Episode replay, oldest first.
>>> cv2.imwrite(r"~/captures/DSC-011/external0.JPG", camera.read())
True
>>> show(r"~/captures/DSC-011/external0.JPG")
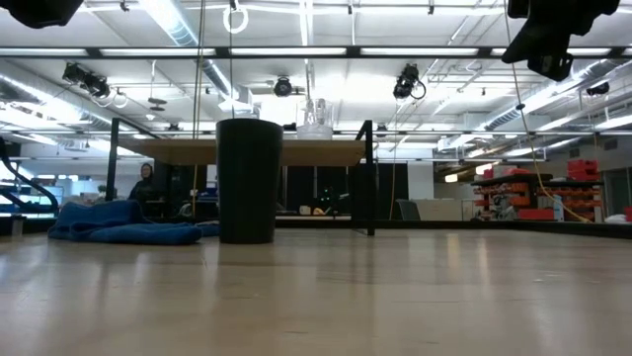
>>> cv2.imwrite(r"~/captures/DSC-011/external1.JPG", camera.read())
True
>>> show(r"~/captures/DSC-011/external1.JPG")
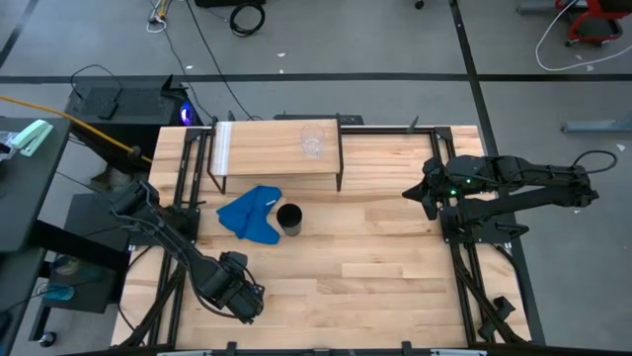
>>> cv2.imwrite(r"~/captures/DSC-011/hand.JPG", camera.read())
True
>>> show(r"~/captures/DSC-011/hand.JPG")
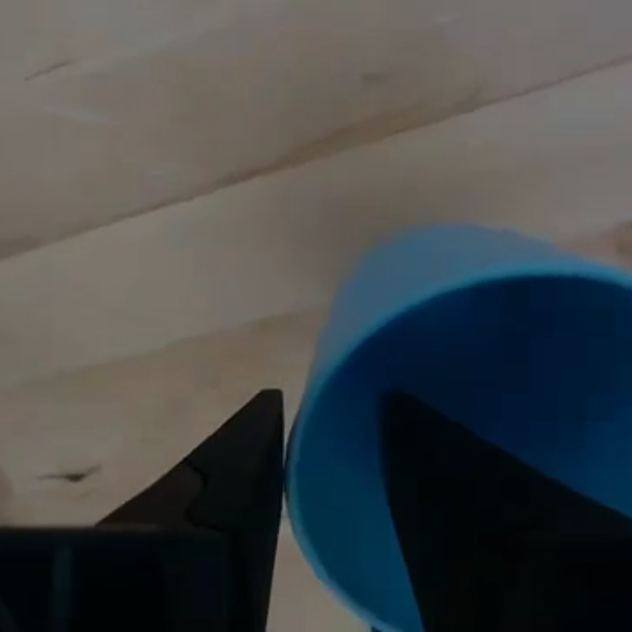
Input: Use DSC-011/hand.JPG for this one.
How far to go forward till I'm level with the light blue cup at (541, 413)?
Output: Roughly 3.8 cm
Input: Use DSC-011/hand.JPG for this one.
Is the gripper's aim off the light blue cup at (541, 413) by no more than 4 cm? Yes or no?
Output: No
